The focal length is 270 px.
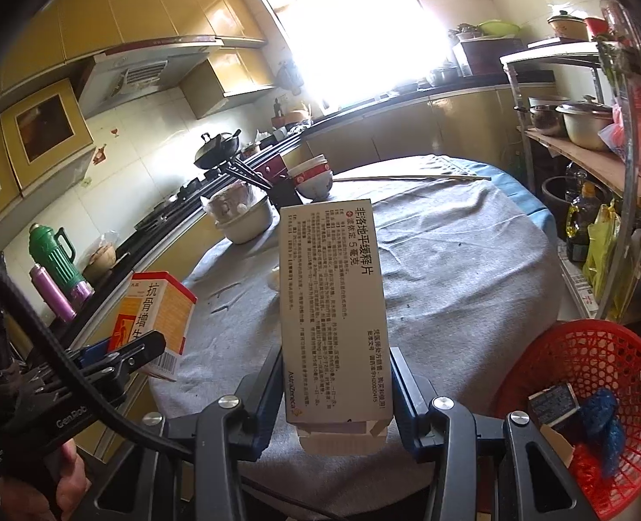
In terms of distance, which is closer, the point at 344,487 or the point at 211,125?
the point at 344,487

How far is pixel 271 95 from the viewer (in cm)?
202.4

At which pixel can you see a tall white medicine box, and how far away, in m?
(334,310), 0.109 m

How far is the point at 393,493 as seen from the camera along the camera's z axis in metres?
0.160

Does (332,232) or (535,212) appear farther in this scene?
(535,212)

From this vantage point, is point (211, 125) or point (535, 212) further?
point (211, 125)

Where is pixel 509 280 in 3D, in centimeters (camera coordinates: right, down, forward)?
(20.5, 1.8, 23.5)

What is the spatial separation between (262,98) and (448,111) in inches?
63.73

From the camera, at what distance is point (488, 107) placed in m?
1.121

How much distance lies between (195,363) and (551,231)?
576 mm

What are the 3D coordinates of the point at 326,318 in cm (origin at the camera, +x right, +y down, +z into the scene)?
(0.2, 2.4, 10.9)

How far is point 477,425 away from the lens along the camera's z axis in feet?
0.205

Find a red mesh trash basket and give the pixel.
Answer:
(588, 414)

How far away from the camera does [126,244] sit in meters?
1.085

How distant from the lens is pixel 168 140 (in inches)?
54.08

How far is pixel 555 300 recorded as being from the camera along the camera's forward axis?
210 millimetres

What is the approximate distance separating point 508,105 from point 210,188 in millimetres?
1628

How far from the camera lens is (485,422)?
63 mm

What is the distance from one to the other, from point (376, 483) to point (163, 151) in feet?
5.863
